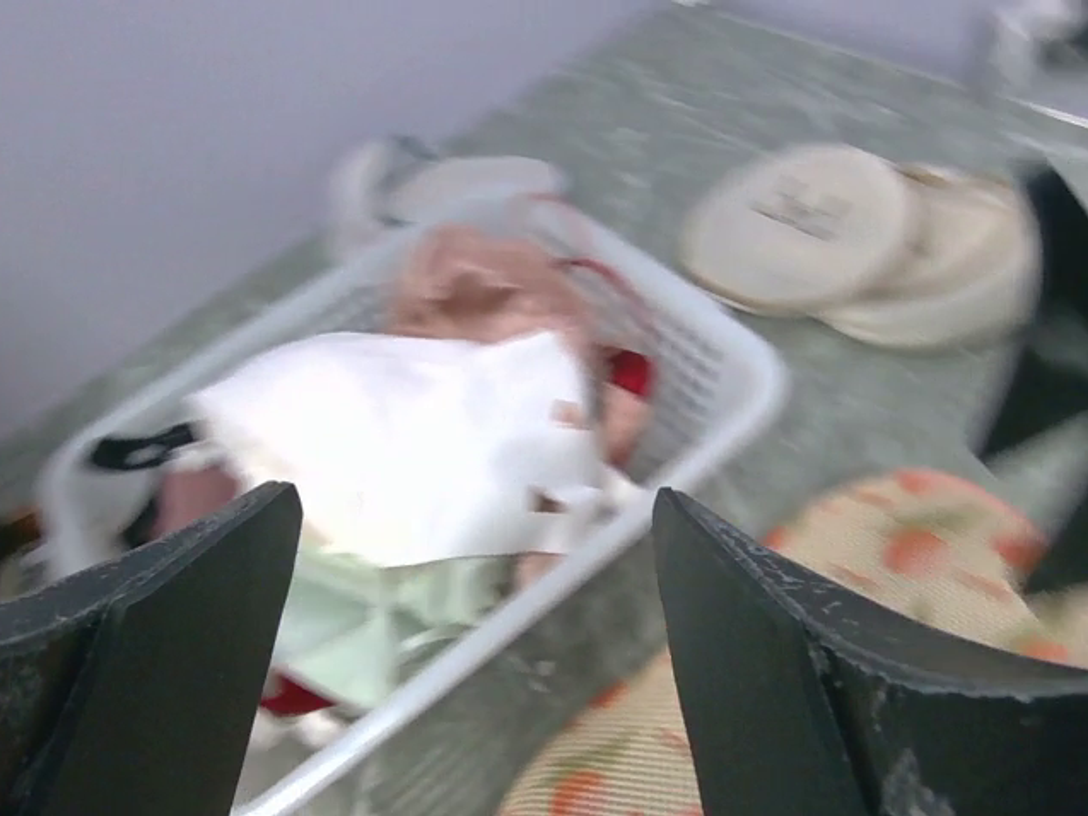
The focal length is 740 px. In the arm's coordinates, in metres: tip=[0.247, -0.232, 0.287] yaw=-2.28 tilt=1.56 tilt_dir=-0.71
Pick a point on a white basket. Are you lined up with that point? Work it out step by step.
White basket: at (721, 383)
Going straight down, the gripper lands at: (591, 776)
Gap right in the image ≈ 0.086 m
Gap up in the image ≈ 0.181 m
Image right, in the arm's axes = (cos(yaw), sin(yaw)) = (cos(-2.28), sin(-2.28)) = (-0.651, -0.759)
Image up, in the arm's axes = (-sin(yaw), cos(yaw)) = (0.759, -0.651)
Move = gap right × image right + gap up × image up = 0.086 × (-0.651, -0.759) + 0.181 × (0.759, -0.651) = (0.081, -0.183) m
New position = tip + move = (0.247, -0.232) + (0.081, -0.183) = (0.328, -0.415) m
Length of the move = √(0.081² + (-0.183)²) = 0.200 m
Lined up (within 0.02 m)? 0.200 ≥ 0.02, so no
